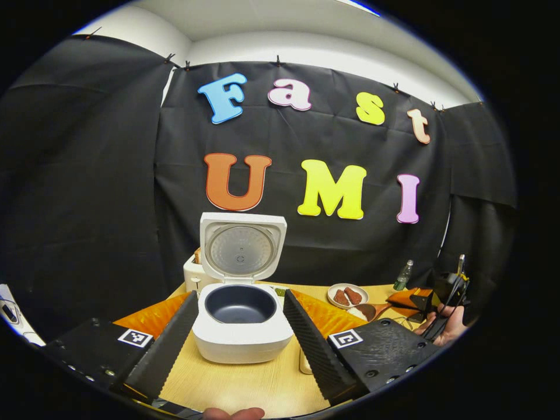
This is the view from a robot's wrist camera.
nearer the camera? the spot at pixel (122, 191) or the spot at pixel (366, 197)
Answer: the spot at pixel (122, 191)
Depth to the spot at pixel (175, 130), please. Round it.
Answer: 0.73 m
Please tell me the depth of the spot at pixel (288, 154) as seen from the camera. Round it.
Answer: 0.80 m
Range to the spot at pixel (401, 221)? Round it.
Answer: 0.84 m
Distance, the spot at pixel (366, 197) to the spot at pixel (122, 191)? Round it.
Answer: 1.09 m
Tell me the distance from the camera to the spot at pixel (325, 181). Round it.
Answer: 0.83 m
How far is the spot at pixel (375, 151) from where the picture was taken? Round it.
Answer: 0.82 m
